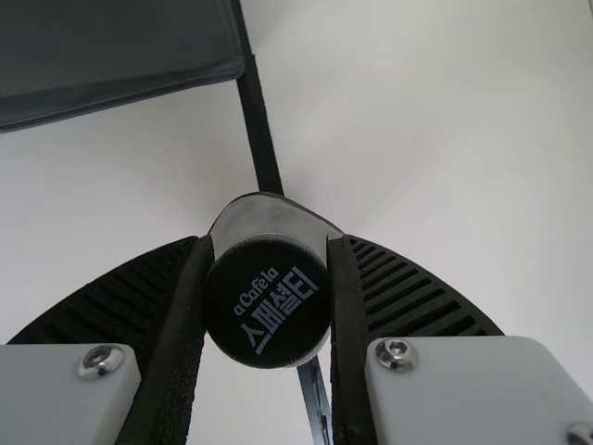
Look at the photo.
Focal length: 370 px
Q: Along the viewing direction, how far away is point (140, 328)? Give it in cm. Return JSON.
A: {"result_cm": 7.7}
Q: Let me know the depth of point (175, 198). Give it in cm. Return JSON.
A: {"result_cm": 29.4}
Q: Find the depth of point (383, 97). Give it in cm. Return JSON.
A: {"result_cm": 30.6}
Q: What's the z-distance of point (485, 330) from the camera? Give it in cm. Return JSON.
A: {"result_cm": 7.5}
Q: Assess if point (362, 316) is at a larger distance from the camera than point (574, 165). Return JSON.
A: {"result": false}
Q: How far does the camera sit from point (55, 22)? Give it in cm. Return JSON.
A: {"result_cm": 19.0}
